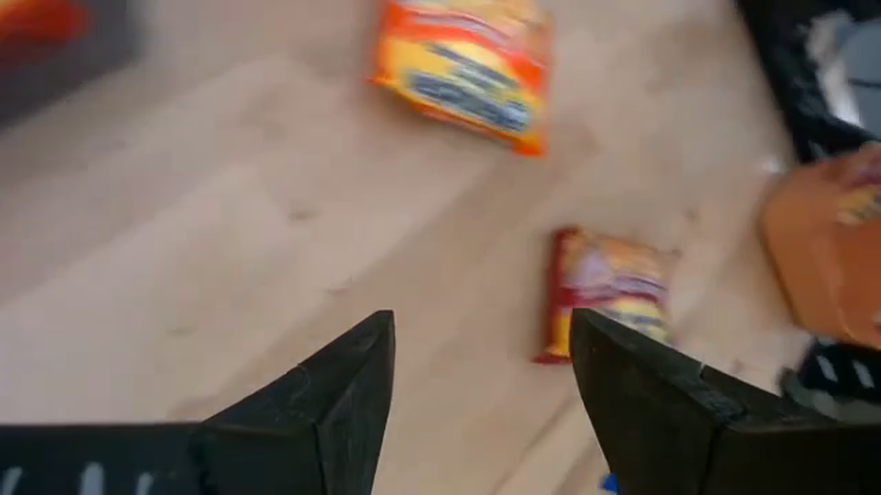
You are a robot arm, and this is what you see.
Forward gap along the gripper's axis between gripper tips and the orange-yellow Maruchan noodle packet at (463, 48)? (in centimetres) 21.6cm
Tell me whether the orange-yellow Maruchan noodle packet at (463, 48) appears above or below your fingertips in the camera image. above
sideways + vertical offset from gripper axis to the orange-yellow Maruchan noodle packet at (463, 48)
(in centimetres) right by 0.1cm; up by 8.1cm
